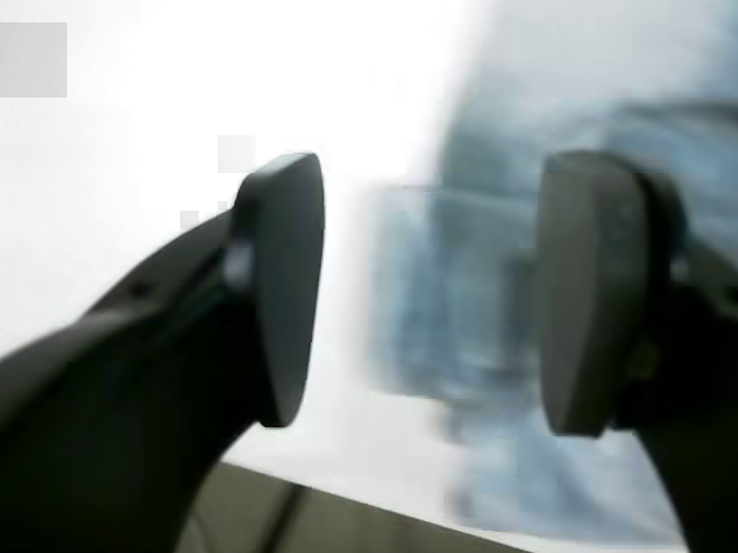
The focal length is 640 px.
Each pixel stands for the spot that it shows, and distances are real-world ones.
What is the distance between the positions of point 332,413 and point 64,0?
0.524 ft

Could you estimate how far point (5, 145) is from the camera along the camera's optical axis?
23.1cm

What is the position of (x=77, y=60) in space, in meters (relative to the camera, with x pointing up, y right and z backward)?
(0.070, -0.093, -0.215)

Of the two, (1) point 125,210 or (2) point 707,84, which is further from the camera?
(1) point 125,210

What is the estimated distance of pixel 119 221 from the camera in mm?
228

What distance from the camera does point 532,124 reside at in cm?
18.2

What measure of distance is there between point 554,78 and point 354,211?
0.07 metres

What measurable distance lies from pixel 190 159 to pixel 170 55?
1.29 inches

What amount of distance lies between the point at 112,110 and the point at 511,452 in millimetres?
172

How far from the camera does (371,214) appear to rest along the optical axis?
0.20 m

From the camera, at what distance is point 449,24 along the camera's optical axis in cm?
18.0

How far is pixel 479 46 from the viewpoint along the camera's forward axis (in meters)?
0.18

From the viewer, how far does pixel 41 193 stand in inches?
9.16

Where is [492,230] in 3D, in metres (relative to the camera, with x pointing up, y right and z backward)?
(0.014, 0.039, -0.194)

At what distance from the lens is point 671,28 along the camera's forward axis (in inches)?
6.45

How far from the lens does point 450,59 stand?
183 millimetres

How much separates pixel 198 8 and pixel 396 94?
0.219 feet

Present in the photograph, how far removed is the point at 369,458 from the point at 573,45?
152 millimetres

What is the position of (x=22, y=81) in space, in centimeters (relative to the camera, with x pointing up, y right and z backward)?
(6.5, -11.2, -22.3)
